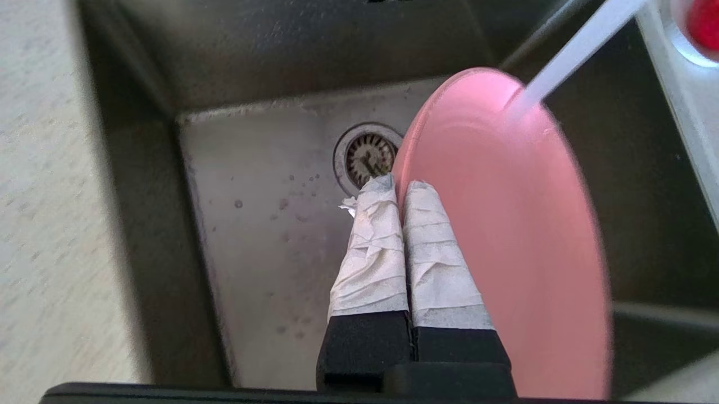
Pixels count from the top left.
<question>The drain strainer seen at 365,156 from the plate seen at 517,236, distance in inches?</question>
<answer>11.0 in</answer>
<question>What's the z-distance of the drain strainer seen at 365,156 from the camera in inches?</question>
<answer>17.9 in</answer>
<question>Estimate depth: the spot at 54,376. In inches, please.</question>
<answer>7.3 in</answer>
